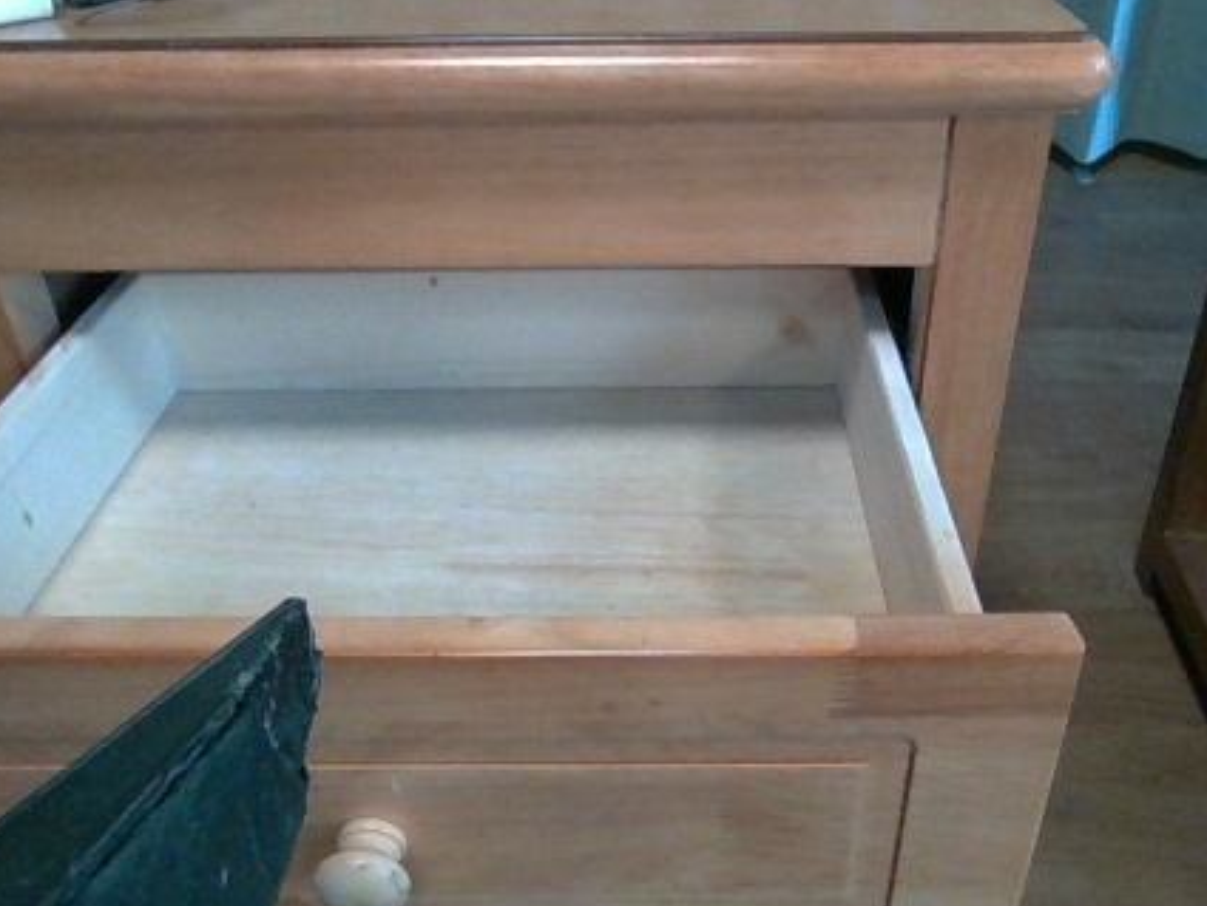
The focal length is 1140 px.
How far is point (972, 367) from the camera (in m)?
0.470
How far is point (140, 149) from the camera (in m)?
0.414
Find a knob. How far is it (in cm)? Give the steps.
Location: (364, 884)
Edge pixels: (319, 869), (401, 869)
Size in pixels = 401 − 319 = 82 px
Real size ≈ 2.1 cm
Distance from the camera = focal length × real size / size in pixels = 1140 × 2.1 / 82 = 29.2 cm
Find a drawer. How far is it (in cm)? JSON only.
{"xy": [680, 700], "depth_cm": 28.2}
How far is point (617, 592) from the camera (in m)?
0.444
